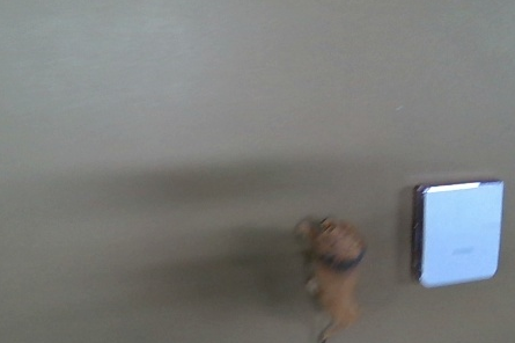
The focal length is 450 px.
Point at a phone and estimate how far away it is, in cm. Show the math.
Pixel: (458, 217)
Edge pixels: (458, 183), (458, 283)
Apparent span = 283 - 183 = 100 px
Actual span ≈ 8.7 cm
Depth = focal length · actual span / apparent span = 450 · 8.7 / 100 = 39.1 cm
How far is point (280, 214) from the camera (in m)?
0.364
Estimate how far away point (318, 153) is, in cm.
35.9
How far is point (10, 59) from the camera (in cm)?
30.9
